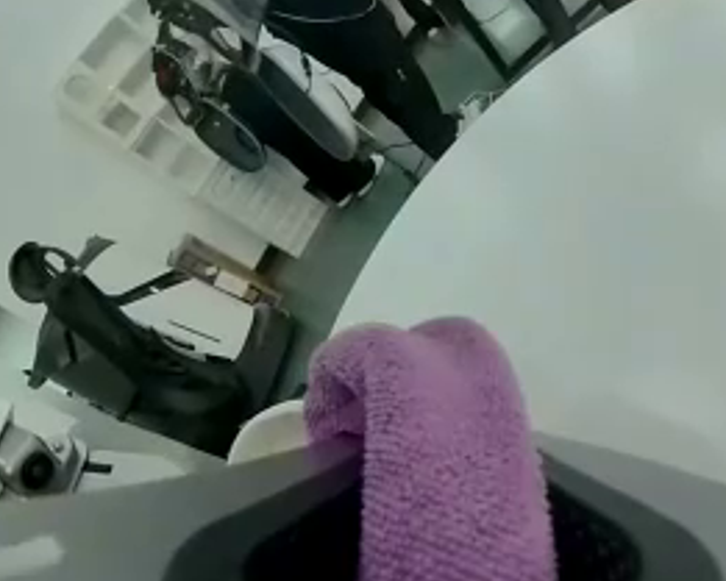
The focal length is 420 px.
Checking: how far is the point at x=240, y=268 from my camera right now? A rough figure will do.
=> Around 295 cm.
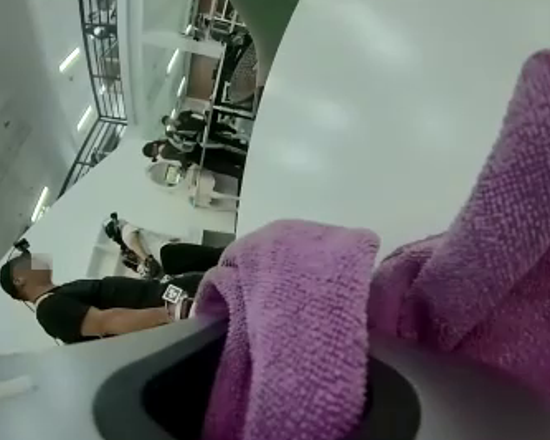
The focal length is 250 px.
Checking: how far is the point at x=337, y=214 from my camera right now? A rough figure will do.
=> Around 16 cm.
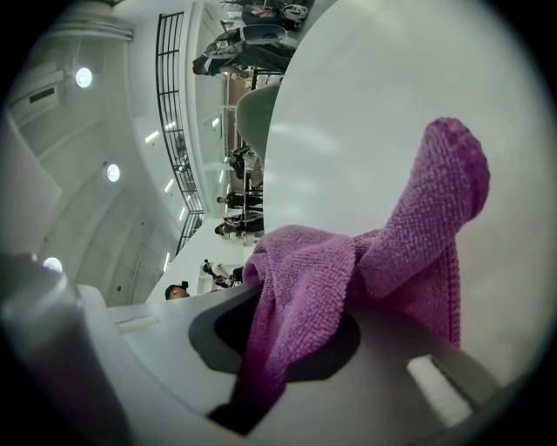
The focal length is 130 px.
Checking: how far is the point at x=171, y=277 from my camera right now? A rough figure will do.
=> Around 259 cm.
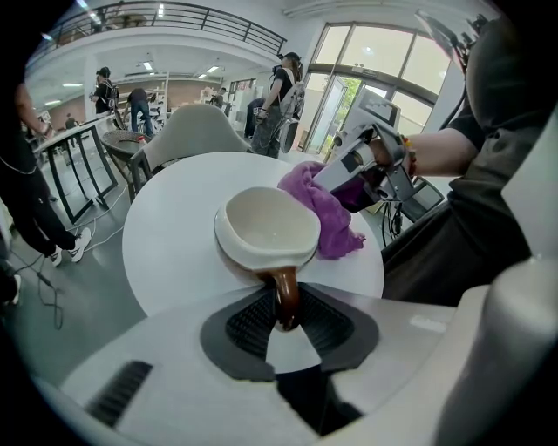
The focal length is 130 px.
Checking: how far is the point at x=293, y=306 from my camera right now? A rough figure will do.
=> Around 8 cm.
